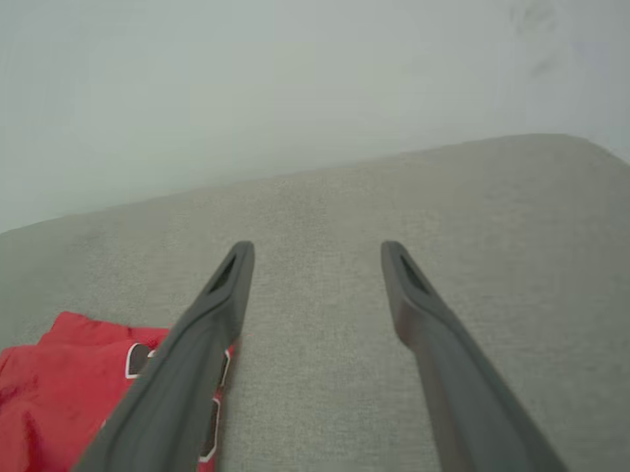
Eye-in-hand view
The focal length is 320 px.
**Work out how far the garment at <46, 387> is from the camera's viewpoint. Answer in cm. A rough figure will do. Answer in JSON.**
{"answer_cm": 25}

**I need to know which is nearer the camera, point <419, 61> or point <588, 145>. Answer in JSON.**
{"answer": "point <588, 145>"}

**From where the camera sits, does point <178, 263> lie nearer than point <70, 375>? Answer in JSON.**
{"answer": false}

